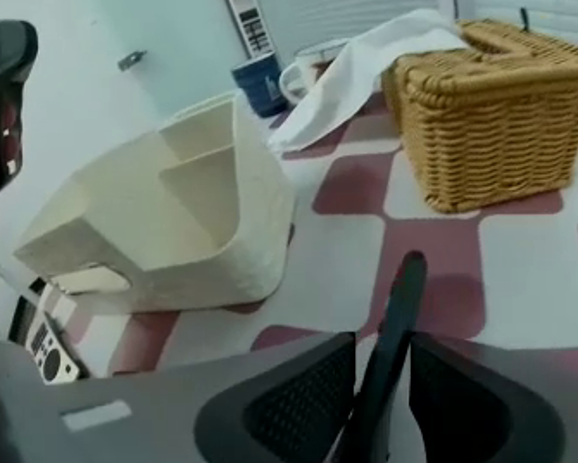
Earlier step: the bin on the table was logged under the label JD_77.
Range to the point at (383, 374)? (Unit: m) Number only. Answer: 0.090
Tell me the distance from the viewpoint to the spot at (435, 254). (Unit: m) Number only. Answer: 0.145
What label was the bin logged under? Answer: The bin was logged under the label JD_77.
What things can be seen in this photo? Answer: A wicker basket, a cream plastic bin, a white cloth, a dark blue cup, a white mug, remote controls and a checkered table covering are in view, along with the gripper.
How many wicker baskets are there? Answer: One
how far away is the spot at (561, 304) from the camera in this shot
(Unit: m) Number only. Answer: 0.085
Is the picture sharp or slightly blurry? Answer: Slightly blurry
